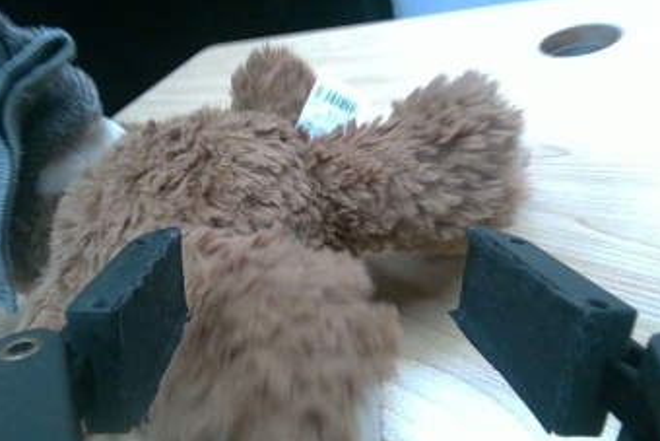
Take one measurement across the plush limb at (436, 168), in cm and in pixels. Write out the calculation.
Actual span ≈ 8.7 cm
Edge pixels: (327, 224), (520, 126)
Apparent span = √((520 − 327)² + (224 − 126)²) = 216 px
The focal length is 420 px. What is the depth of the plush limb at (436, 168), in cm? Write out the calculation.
Distance from the camera = focal length × actual span ÷ apparent span = 420 × 8.7 ÷ 216 = 16.9 cm
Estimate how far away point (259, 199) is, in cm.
16.2
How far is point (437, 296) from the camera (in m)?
0.20
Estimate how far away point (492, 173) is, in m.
0.17
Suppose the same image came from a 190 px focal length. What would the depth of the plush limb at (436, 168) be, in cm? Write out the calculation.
Distance from the camera = focal length × actual span ÷ apparent span = 190 × 8.7 ÷ 216 = 7.7 cm
